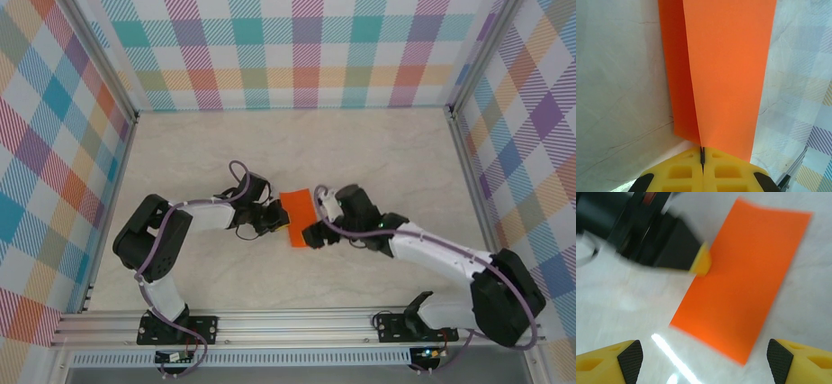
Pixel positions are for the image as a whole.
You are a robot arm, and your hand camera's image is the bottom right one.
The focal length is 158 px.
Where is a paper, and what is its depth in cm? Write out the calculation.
Pixel: (744, 288)
Opposite edges: (707, 344), (769, 209)
Size in pixels = √((769 − 707)² + (344 − 209)²) = 149 px
Actual size ≈ 19.1 cm
Distance = focal length × actual size ÷ size in pixels = 158 × 19.1 ÷ 149 = 20.3 cm
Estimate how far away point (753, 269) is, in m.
0.194
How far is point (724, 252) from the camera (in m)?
0.211
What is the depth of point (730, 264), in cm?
20.5
